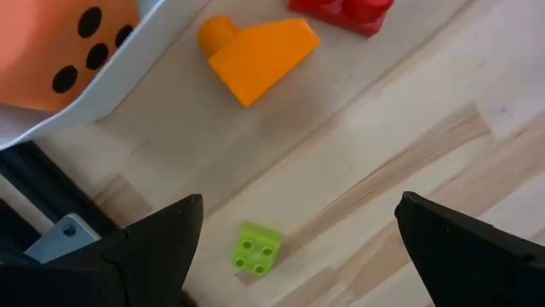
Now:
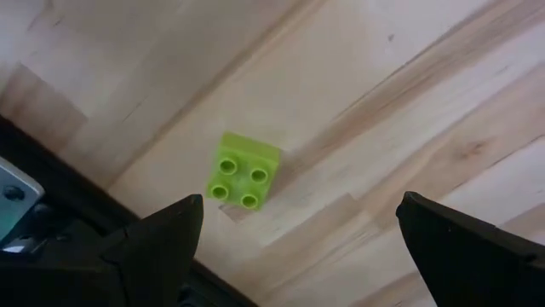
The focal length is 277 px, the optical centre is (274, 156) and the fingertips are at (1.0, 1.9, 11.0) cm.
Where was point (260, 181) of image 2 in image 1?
[268, 256]
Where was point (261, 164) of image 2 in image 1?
[269, 244]
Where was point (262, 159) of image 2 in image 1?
[270, 240]
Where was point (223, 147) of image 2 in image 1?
[244, 231]
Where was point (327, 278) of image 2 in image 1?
out of view
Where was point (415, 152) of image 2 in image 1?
[373, 237]
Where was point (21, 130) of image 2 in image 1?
[105, 215]
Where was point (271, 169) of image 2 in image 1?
[275, 247]
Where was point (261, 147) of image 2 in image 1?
[269, 232]
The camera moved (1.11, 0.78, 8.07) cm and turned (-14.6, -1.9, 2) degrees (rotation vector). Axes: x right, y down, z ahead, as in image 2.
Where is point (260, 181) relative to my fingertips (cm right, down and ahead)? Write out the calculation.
Same point in image 1: (268, 256)
Lens distortion: small
Corrected for the turn = (268, 256) rotated by (14.6, 1.9, -2) degrees = (279, 181)
Parallax in x = 279 - 260 = 19 px
Pixels from centre = 279 - 274 = 5 px
Depth = (focal length * move right - pixels from centre * move ahead) / parallax = (277 * 1.11 - 5 * 8.07) / 19 = (307.47 - 40.35) / 19 = 267.12 / 19 = 14.1 cm
Right of the camera = (x - centre x) * depth / focal length = (260 - 274) * 14.1 / 277 = -0.7 cm
Down from the camera = (y - centre y) * depth / focal length = (181 - 156) * 14.1 / 277 = 1.3 cm
Offset = (right, down, depth) - fingertips = (-0.7, 1.3, 14.1) - (1.0, 1.9, 11.0) = (-1.7, -0.6, 3.1) cm
If I closed now, would that point be between the fingertips? no
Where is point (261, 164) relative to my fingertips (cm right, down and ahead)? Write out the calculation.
Same point in image 1: (269, 244)
Lens distortion: small
Corrected for the turn = (269, 244) rotated by (14.6, 1.9, -2) degrees = (280, 171)
Parallax in x = 280 - 261 = 19 px
Pixels from centre = 280 - 274 = 6 px
Depth = (focal length * move right - pixels from centre * move ahead) / parallax = (277 * 1.11 - 6 * 8.07) / 19 = (307.47 - 48.42) / 19 = 259.05 / 19 = 13.6 cm
Right of the camera = (x - centre x) * depth / focal length = (261 - 274) * 13.6 / 277 = -0.6 cm
Down from the camera = (y - centre y) * depth / focal length = (164 - 156) * 13.6 / 277 = 0.4 cm
Offset = (right, down, depth) - fingertips = (-0.6, 0.4, 13.6) - (1.0, 1.9, 11.0) = (-1.6, -1.5, 2.6) cm
If I closed now, would that point be between the fingertips? no
